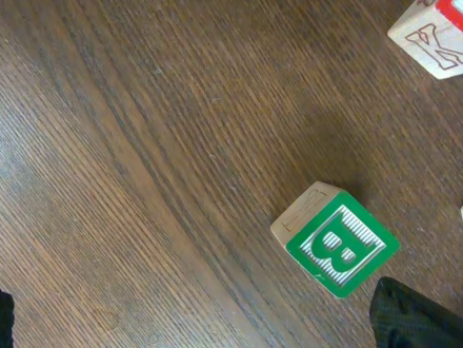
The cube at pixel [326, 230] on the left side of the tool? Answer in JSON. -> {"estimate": false}
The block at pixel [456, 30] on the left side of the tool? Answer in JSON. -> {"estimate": false}
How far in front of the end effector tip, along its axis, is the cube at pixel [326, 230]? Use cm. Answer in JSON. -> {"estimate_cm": 6.1}
